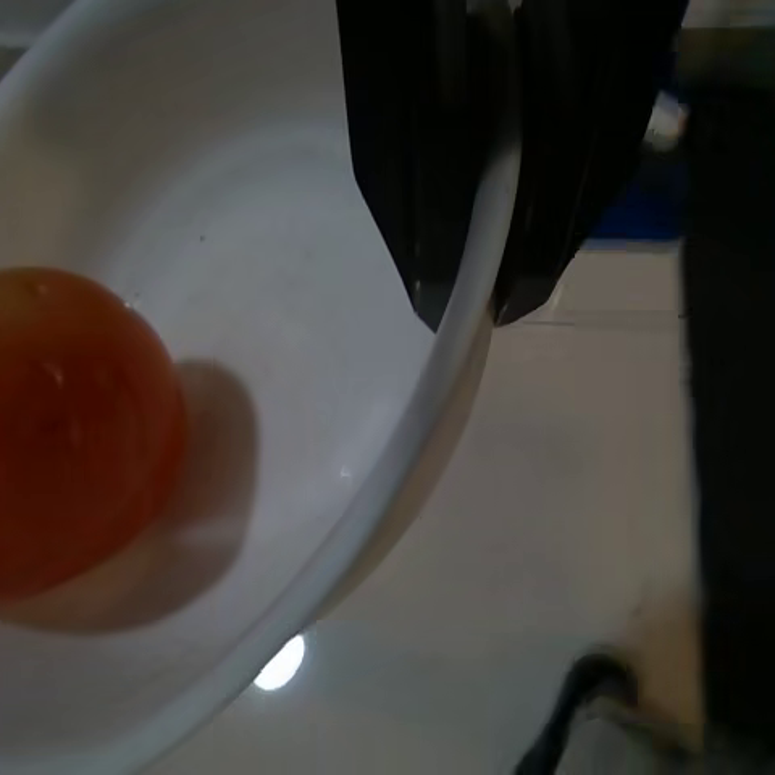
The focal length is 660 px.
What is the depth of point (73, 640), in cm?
12.9
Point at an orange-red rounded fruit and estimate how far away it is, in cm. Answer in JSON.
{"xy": [25, 436], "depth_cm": 11.3}
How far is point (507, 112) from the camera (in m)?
0.07
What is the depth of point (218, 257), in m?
0.16
